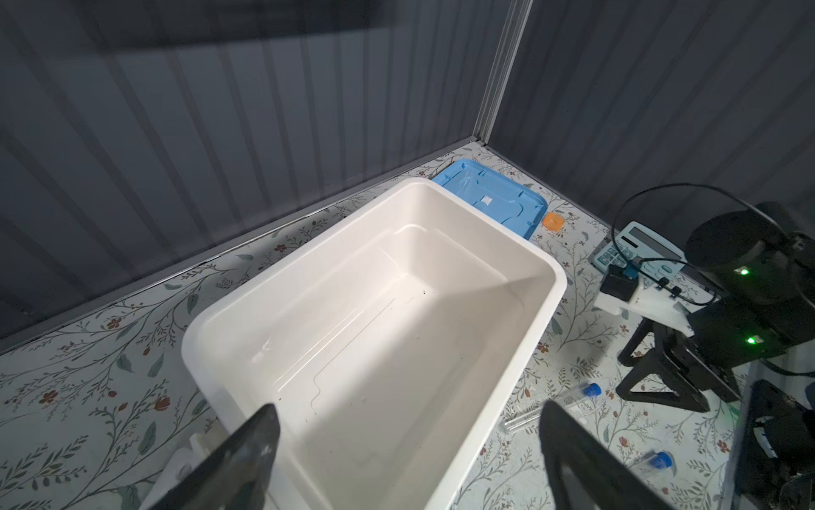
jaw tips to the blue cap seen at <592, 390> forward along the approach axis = 8.6 in
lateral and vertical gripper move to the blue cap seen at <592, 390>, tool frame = right: 10.5 in / down: 10.1 in
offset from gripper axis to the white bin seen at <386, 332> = left: 1.1 in / down: 8.1 in
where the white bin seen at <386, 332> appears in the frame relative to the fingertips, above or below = above
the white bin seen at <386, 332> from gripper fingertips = 13.7 in
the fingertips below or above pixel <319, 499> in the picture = above
